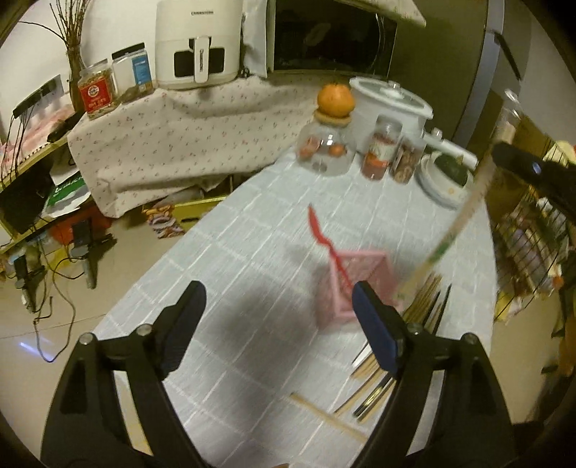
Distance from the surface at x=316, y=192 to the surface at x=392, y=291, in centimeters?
27 cm
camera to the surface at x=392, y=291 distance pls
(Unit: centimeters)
21 cm
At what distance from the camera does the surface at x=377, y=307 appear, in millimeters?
86 mm
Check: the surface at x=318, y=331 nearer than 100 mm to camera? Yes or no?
No
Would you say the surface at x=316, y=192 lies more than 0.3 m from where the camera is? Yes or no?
Yes
